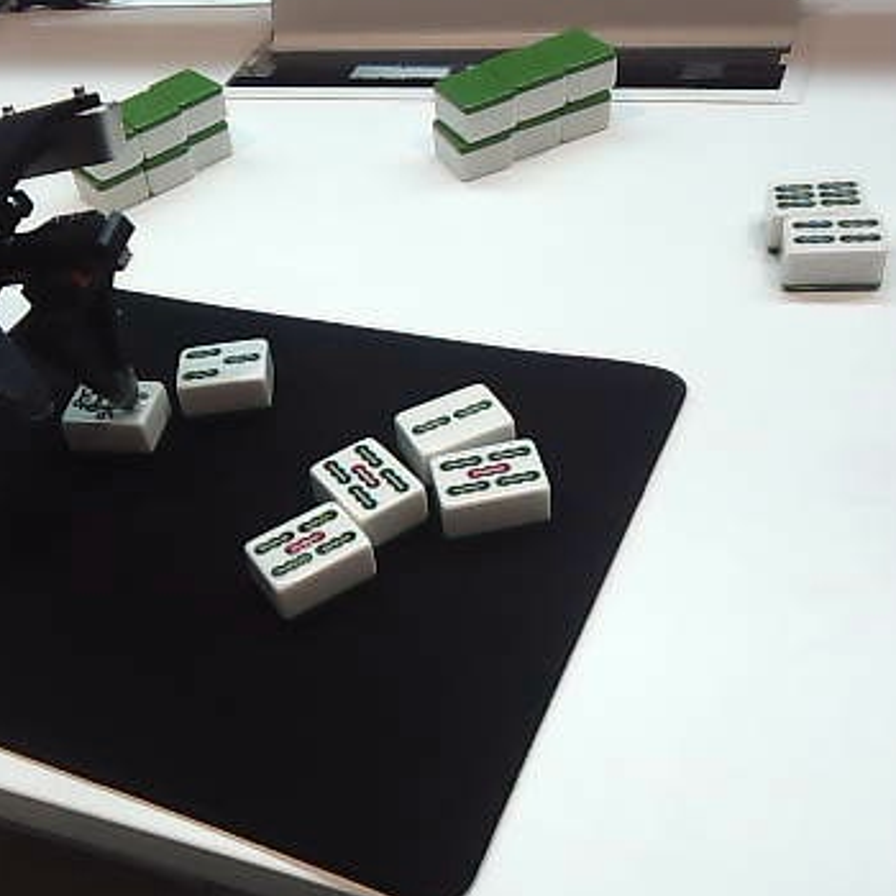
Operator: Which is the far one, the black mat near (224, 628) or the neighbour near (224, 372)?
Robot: The neighbour
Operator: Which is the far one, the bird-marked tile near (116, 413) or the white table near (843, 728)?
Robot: The bird-marked tile
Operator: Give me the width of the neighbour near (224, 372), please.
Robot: 0.047 m
